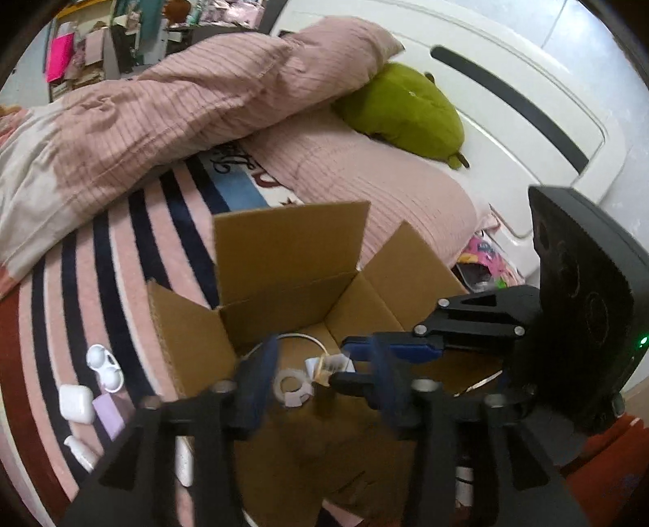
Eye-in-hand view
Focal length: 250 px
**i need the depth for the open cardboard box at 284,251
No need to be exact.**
roughly 18 centimeters

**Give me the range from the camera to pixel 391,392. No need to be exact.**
roughly 8 centimeters

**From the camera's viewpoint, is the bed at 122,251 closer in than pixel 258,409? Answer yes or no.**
no

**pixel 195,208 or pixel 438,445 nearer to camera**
pixel 438,445

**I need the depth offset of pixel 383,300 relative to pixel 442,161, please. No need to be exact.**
roughly -30 centimeters

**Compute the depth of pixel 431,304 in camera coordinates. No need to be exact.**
roughly 19 centimeters

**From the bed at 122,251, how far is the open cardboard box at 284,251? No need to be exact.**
roughly 27 centimeters

